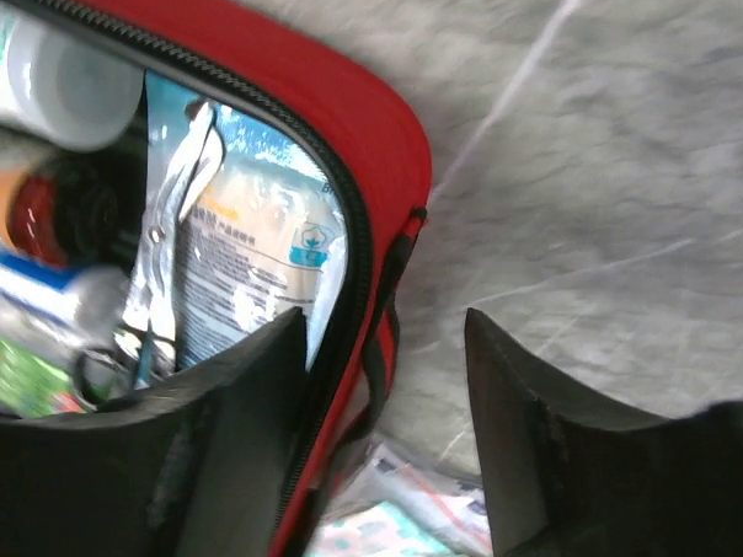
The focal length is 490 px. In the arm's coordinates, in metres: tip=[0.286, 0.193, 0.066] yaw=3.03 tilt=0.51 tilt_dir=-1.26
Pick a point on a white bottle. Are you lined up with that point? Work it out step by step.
White bottle: pixel (67, 92)
Going straight down, the gripper lands at: (420, 254)
Offset right in the picture ≈ -0.104 m
Offset up in the picture ≈ 0.065 m
Picture right, in the arm's axes = (cos(yaw), sin(yaw)) = (cos(3.03), sin(3.03)) = (-0.994, 0.111)
Picture up, in the arm's axes = (-sin(yaw), cos(yaw)) = (-0.111, -0.994)
Move = offset right × picture right + offset up × picture up = -0.104 × (-0.994, 0.111) + 0.065 × (-0.111, -0.994) = (0.096, -0.076) m
New position = tip + move = (0.286, 0.193) + (0.096, -0.076) = (0.382, 0.117) m
Distance to move = √(0.096² + (-0.076)²) = 0.122 m
Lined up (within 0.02 m)? 0.122 ≥ 0.02, so no
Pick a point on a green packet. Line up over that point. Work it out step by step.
Green packet: pixel (33, 387)
Going straight down, the gripper lands at: (420, 254)
Offset right in the picture ≈ -0.175 m
Offset up in the picture ≈ -0.068 m
Picture right, in the arm's axes = (cos(yaw), sin(yaw)) = (cos(3.03), sin(3.03)) = (-0.994, 0.111)
Picture up, in the arm's axes = (-sin(yaw), cos(yaw)) = (-0.111, -0.994)
Move = offset right × picture right + offset up × picture up = -0.175 × (-0.994, 0.111) + (-0.068) × (-0.111, -0.994) = (0.181, 0.048) m
New position = tip + move = (0.286, 0.193) + (0.181, 0.048) = (0.467, 0.241) m
Distance to move = √(0.181² + 0.048²) = 0.187 m
Lined up before the move (within 0.02 m)? 0.187 ≥ 0.02, so no
